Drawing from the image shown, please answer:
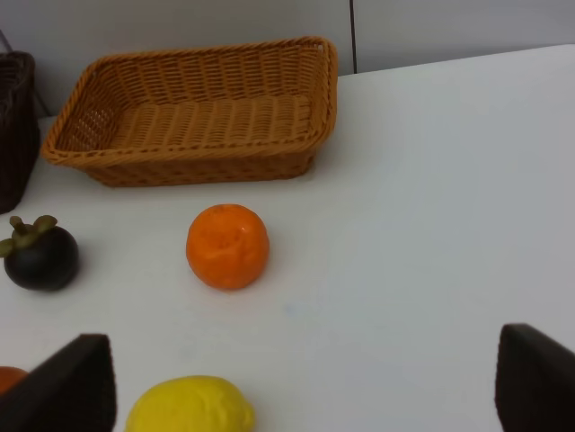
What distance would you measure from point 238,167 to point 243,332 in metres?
0.173

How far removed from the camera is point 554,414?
96mm

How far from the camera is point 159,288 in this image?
484 millimetres

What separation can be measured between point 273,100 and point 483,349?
1.241 ft

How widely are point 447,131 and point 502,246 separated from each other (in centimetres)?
15.9

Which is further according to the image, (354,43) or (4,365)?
(354,43)

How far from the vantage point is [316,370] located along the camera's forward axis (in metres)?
0.414

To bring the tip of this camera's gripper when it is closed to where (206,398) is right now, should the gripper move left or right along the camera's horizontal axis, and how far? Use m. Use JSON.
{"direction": "left", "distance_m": 0.055}

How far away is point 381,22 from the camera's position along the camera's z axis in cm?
64.4

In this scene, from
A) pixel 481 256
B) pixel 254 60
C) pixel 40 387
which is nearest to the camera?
pixel 40 387

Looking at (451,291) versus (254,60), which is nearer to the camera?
(451,291)

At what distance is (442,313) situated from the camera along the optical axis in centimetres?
43.4

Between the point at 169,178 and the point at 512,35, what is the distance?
43.9 centimetres

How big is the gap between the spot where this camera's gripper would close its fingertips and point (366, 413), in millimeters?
293

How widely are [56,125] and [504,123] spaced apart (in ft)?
1.513

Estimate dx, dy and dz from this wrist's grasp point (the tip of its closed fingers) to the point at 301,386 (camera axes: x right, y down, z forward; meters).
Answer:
(0.006, 0.095, 0.286)

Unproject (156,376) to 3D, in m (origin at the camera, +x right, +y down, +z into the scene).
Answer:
(-0.102, 0.123, 0.425)

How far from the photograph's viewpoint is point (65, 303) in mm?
484

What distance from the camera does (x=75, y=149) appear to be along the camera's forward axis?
22.46 inches

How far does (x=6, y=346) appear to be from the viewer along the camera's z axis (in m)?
0.460

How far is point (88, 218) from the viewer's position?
556mm

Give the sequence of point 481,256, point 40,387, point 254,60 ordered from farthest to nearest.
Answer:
point 254,60 > point 481,256 > point 40,387

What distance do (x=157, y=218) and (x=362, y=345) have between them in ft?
0.799

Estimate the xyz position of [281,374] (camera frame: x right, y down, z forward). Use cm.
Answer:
(-0.6, 11.9, 41.5)

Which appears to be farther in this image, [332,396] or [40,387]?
[332,396]

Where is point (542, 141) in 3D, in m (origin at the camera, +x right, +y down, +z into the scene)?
(0.253, -0.075, 0.554)

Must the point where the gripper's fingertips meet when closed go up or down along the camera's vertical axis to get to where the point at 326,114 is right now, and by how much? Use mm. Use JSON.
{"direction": "up", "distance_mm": 126}
